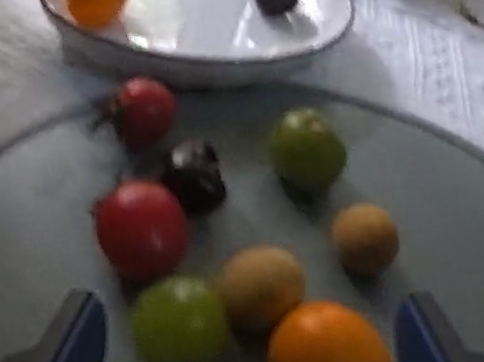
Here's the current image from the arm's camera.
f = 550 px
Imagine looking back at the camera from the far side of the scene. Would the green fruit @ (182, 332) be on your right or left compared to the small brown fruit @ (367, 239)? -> right
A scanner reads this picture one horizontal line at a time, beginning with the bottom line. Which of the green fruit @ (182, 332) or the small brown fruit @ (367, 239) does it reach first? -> the green fruit
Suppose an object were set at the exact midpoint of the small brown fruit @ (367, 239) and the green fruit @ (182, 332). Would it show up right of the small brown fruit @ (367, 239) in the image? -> no
